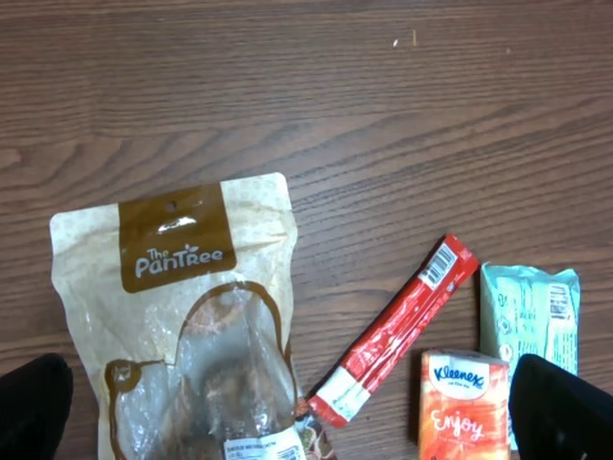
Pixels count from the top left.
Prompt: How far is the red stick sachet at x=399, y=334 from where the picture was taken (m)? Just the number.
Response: 0.293

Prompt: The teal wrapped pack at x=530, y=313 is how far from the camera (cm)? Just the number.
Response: 30.3

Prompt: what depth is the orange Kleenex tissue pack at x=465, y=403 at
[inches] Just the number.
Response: 10.7

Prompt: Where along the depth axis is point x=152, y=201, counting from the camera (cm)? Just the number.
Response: 27.3

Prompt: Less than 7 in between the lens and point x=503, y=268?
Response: no

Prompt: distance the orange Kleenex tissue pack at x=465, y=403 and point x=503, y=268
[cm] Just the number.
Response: 10.4

